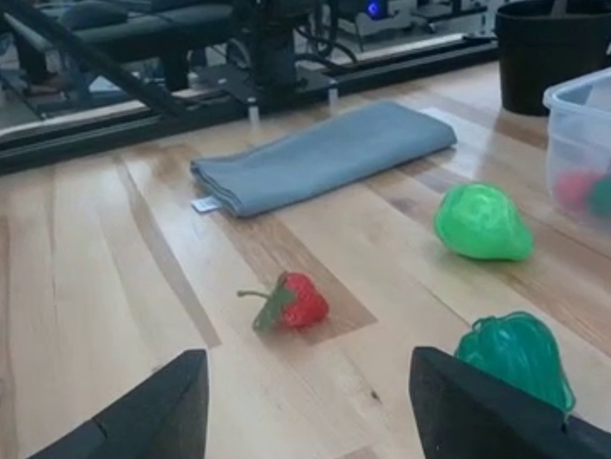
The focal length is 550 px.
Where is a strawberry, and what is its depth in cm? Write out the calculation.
Location: (297, 305)
Edges: (256, 316), (316, 291)
Size in pixels = sqrt((316 - 256)**2 + (316 - 291)**2) = 65 px
Real size ~ 4.0 cm
Distance from the camera = focal length * real size / size in pixels = 550 * 4.0 / 65 = 33.8 cm
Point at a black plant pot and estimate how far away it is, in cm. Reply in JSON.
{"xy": [553, 47], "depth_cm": 52.7}
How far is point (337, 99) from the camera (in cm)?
68.0
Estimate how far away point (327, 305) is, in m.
0.328
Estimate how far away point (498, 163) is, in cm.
48.9
